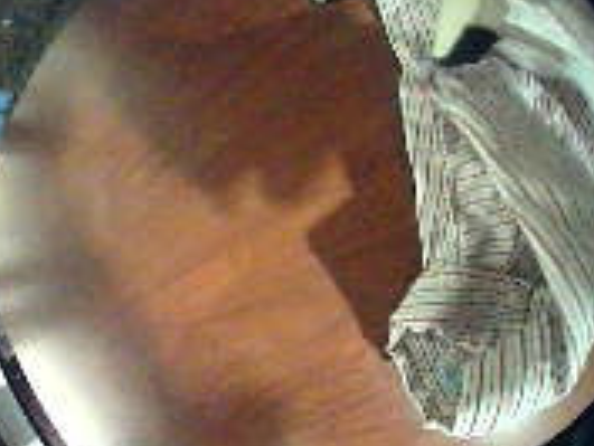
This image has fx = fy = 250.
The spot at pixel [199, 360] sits 15.1 cm from the camera.
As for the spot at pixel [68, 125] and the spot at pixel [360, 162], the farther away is the spot at pixel [68, 125].
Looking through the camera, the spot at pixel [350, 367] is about 13.4 cm away.
